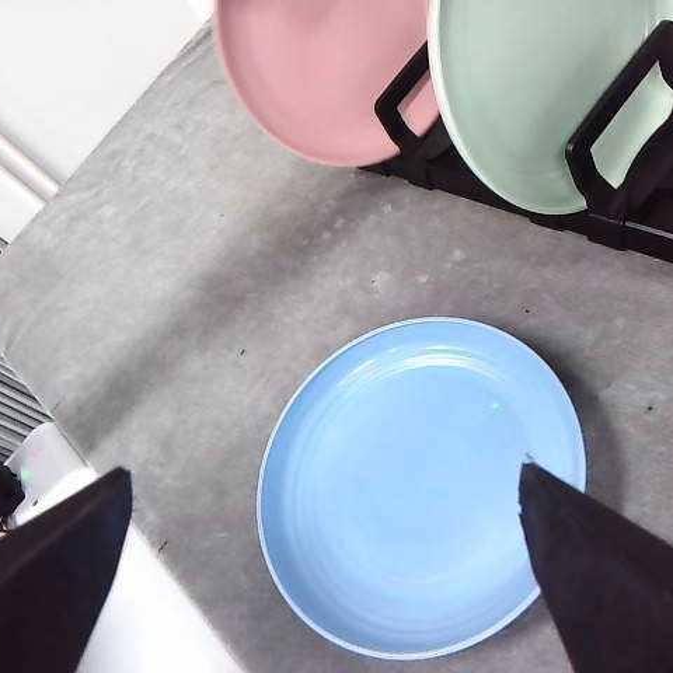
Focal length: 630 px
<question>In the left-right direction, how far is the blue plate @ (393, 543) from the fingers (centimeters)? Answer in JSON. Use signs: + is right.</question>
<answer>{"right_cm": 3.8}</answer>
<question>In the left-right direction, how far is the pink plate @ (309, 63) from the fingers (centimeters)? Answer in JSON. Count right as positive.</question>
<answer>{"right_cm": -1.3}</answer>
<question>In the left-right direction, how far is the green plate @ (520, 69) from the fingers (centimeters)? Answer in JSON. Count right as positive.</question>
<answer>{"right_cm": 11.4}</answer>
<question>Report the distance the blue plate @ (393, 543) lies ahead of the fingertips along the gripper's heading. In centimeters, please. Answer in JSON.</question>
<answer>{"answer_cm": 18.9}</answer>
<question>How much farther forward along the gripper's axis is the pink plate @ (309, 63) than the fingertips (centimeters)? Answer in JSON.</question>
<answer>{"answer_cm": 43.0}</answer>
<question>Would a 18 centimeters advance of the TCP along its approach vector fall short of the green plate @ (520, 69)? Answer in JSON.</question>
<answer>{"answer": true}</answer>
